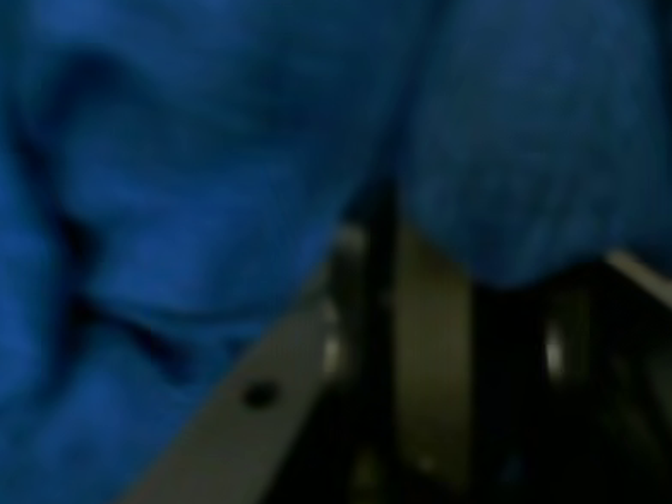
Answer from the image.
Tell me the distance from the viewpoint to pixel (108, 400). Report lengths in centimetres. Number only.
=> 16.7
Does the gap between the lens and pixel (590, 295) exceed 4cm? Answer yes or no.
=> yes
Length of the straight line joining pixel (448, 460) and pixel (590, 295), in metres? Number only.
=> 0.023
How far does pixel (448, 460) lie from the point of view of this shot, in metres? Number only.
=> 0.091
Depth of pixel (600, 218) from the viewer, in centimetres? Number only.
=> 9.6
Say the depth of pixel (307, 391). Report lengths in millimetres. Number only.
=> 87
